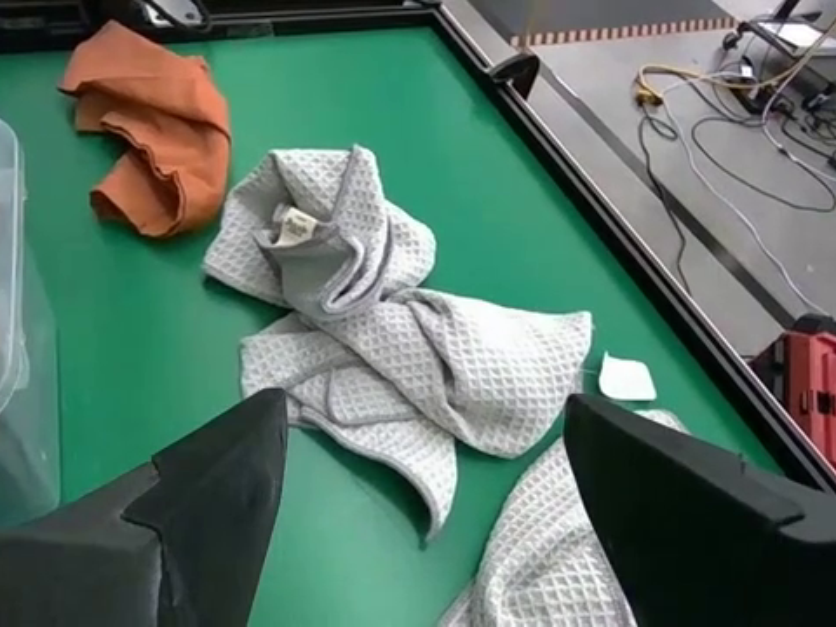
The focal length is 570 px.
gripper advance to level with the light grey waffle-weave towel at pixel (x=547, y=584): 13.7 centimeters.
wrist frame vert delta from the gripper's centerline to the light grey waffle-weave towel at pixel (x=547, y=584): 18.5 centimeters down.
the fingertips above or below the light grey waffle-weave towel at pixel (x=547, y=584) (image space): Above.
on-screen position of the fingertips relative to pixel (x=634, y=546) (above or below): Above.
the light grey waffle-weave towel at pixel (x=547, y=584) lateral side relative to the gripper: Right.
